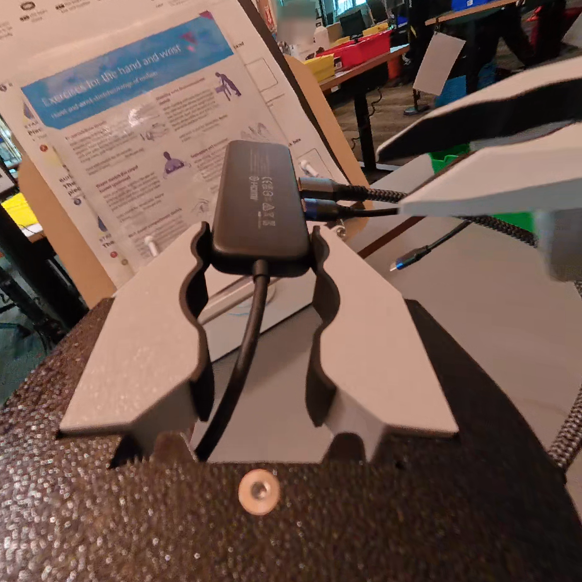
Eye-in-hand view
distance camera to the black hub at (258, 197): 14.7 centimeters
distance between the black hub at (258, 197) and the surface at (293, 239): 3.4 centimeters
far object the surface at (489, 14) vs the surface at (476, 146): the surface at (489, 14)
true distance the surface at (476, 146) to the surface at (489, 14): 336.5 centimeters
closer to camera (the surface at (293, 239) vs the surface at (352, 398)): the surface at (352, 398)
